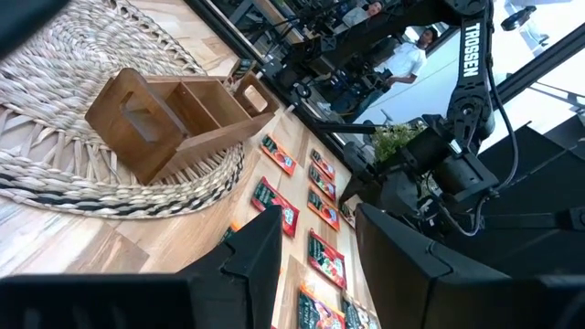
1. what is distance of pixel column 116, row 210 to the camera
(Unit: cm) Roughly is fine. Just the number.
22
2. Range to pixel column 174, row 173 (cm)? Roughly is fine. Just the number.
28
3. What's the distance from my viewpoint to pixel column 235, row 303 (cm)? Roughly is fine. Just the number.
5
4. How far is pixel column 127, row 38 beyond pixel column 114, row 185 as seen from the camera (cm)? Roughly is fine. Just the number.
14
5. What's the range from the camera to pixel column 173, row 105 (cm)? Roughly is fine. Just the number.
31
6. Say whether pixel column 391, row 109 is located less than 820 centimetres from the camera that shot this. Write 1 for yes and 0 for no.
1
